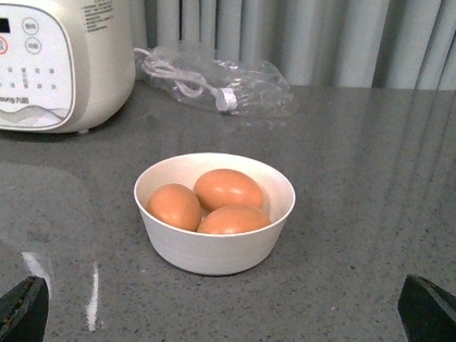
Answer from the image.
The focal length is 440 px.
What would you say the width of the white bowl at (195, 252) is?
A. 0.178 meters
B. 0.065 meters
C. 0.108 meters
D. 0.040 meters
C

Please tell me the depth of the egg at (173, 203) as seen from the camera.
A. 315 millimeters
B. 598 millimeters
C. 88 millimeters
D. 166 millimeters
A

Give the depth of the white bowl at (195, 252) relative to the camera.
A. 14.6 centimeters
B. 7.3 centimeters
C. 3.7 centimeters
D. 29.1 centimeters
D

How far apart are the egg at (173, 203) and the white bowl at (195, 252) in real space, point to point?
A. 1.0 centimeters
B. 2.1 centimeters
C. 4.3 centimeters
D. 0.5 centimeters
C

